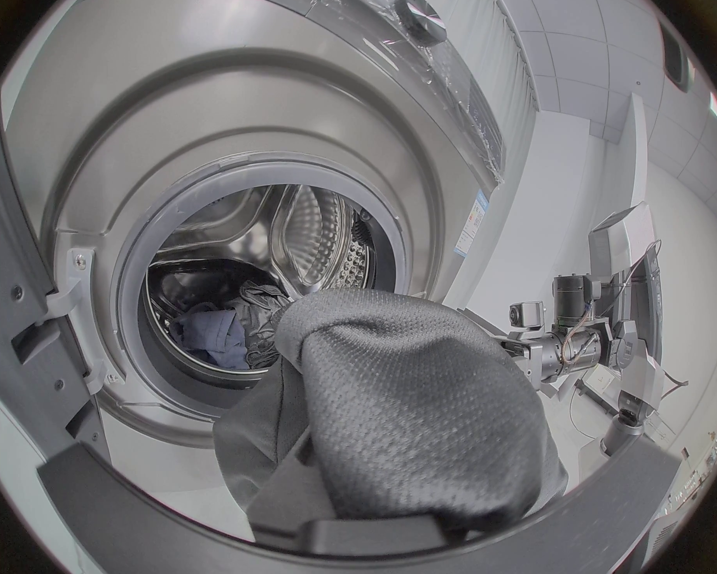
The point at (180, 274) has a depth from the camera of 0.340 m.
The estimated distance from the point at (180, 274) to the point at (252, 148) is 0.391 m.
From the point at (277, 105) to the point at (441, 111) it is 0.166 m.
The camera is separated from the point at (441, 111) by 0.160 m.
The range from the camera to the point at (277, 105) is 0.101 m.
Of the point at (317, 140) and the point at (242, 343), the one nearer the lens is the point at (317, 140).
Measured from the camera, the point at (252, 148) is 0.109 m away.
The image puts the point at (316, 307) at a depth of 0.080 m.
